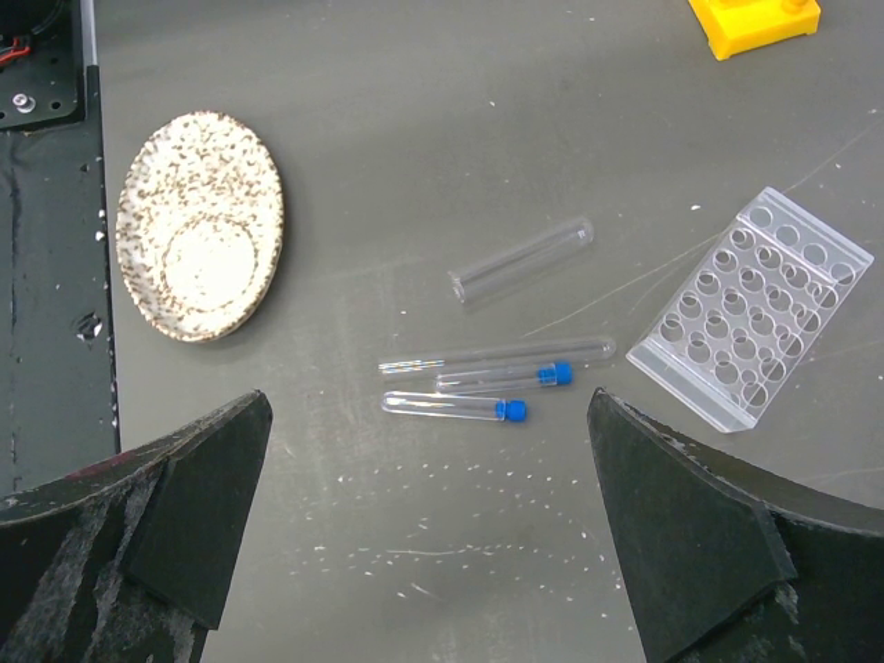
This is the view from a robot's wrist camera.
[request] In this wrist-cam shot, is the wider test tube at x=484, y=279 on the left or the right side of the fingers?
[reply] Right, that's it.
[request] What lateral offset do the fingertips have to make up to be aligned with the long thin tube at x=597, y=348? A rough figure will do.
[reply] Around 0.10 m right.
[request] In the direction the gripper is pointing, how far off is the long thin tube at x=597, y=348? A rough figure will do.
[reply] Looks like 0.13 m.
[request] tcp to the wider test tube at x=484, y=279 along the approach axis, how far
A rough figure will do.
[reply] 0.18 m forward.
